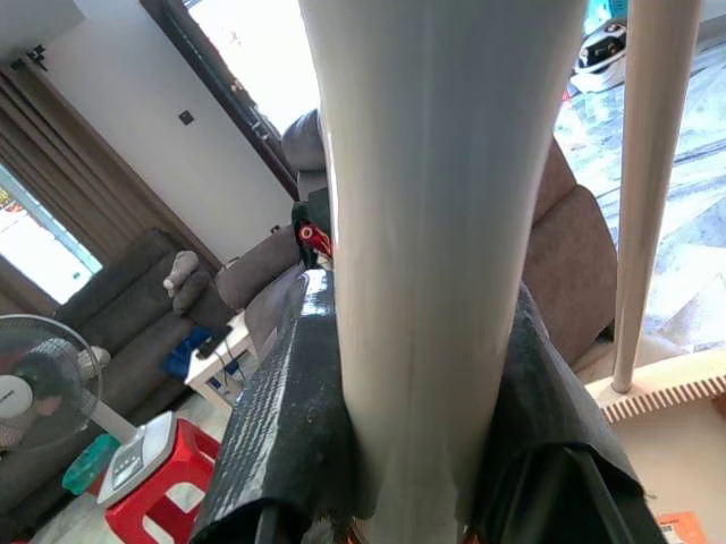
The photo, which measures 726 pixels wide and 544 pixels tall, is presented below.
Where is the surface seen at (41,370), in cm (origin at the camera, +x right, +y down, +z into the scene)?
(-74.1, 22.9, 104.8)

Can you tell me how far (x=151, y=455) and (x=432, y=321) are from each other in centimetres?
126.8

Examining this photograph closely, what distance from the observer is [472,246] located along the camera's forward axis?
0.065 meters

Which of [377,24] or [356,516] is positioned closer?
[377,24]

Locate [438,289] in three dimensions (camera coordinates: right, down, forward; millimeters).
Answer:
(10, 3, 64)

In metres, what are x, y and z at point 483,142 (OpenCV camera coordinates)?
(0.015, -0.016, 0.058)

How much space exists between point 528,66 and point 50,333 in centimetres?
127.8

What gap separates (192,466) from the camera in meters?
1.141

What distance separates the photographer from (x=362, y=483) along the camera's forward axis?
6.6 cm

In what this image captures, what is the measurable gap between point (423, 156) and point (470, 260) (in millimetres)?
16

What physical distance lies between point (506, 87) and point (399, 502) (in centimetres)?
5.7

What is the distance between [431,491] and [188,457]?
1.256 meters

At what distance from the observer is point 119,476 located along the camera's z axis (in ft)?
3.677

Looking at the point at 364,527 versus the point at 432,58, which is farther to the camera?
the point at 364,527

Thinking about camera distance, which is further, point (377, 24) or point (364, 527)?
point (364, 527)

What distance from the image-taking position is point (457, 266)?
0.064m

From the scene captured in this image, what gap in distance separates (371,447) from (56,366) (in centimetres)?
126.2

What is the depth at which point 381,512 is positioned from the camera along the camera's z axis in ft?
0.224

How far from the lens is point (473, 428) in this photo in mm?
59

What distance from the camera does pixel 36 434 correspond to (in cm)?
103.5

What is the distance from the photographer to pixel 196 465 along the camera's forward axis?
3.775 feet
